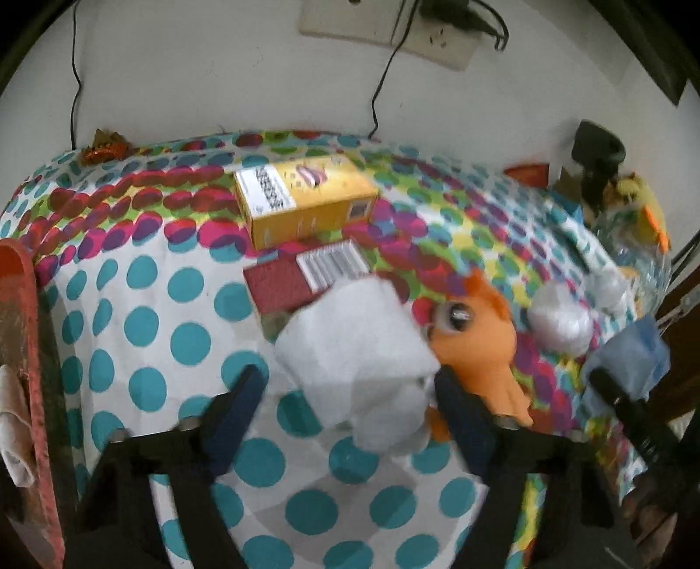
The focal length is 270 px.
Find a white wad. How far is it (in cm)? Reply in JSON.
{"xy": [359, 363], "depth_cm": 9.4}
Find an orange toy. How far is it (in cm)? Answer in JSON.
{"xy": [481, 346], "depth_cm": 10.8}
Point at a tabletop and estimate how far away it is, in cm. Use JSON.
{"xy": [145, 314], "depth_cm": 12.3}
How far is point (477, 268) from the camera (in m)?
0.197
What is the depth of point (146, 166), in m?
0.185
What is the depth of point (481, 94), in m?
0.214
